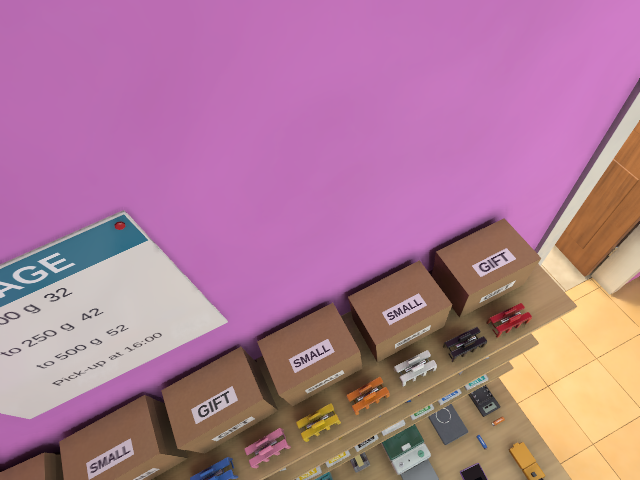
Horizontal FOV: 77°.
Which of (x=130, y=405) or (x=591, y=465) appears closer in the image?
(x=130, y=405)

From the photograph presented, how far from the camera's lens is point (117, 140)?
0.33 metres

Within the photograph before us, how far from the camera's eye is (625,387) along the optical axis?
209.3cm

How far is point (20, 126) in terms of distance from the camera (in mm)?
291

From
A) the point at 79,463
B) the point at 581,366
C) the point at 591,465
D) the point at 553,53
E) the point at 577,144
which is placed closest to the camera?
the point at 553,53

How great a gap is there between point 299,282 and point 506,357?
607 millimetres

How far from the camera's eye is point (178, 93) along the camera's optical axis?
323mm

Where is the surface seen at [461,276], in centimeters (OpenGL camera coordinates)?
(25.2, -6.5, -71.8)

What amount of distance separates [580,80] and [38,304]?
0.73 m

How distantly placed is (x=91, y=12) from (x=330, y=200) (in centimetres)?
32.0

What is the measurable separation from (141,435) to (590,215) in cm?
235.6

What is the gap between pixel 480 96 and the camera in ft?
1.61

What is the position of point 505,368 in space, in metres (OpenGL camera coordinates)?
(0.534, -0.370, -1.159)

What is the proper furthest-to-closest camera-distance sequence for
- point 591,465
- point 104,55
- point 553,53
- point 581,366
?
point 581,366 > point 591,465 > point 553,53 > point 104,55

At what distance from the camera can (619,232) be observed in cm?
203.9

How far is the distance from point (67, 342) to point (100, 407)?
24.2 cm

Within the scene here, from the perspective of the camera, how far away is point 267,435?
0.70 meters

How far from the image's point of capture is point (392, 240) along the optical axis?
0.68 metres

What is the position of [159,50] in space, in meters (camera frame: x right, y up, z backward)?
(-0.117, 0.138, -0.293)

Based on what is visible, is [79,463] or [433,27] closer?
[433,27]

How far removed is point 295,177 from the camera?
457mm

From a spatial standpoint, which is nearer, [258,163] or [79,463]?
[258,163]

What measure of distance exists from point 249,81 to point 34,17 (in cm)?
15.0
